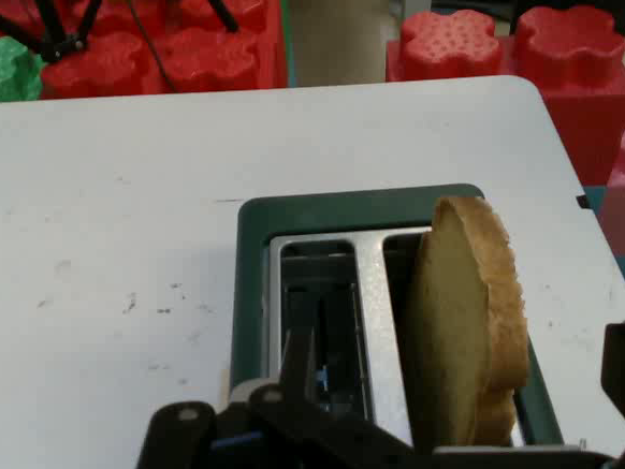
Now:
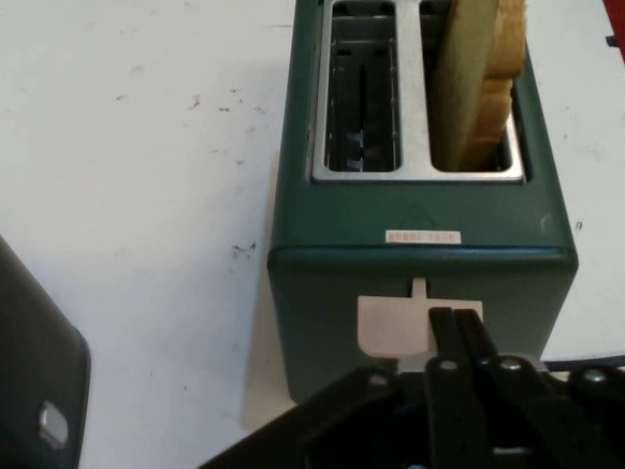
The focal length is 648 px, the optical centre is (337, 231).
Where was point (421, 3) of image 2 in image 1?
[384, 242]
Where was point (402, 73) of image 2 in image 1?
[371, 350]
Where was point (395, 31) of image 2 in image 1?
[358, 284]
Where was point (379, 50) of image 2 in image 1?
[339, 285]
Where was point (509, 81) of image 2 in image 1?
[511, 389]
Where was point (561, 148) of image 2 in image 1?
[548, 338]
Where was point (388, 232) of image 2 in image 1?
out of view
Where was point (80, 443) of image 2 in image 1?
out of view
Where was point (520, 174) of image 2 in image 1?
out of view
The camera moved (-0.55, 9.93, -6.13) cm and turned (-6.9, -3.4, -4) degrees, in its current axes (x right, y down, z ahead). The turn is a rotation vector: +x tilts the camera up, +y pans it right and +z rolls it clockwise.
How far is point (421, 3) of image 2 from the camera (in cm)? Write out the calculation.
Match in image 1: (384, 242)
Lens distortion: small
With the camera's turn undone = (384, 242) rotated by (6.9, 3.4, 4) degrees = (425, 168)
Parallax in y = 168 − 3 = 165 px
Pixels from centre = 168 − 231 = -63 px
Depth = (focal length × move down − pixels from centre × move ahead) / parallax = (648 × 9.93 − (-63) × (-6.13)) / 165 = (6434.64 − 386.19) / 165 = 6048.45 / 165 = 36.7 cm
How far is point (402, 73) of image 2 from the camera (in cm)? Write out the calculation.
Match in image 1: (371, 350)
Lens distortion: small
With the camera's turn undone = (371, 350) rotated by (6.9, 3.4, 4) degrees = (403, 274)
Parallax in y = 274 − 73 = 201 px
Pixels from centre = 274 − 231 = 43 px
Depth = (focal length × move down − pixels from centre × move ahead) / parallax = (648 × 9.93 − 43 × (-6.13)) / 201 = (6434.64 − (-263.59)) / 201 = 6698.23 / 201 = 33.3 cm
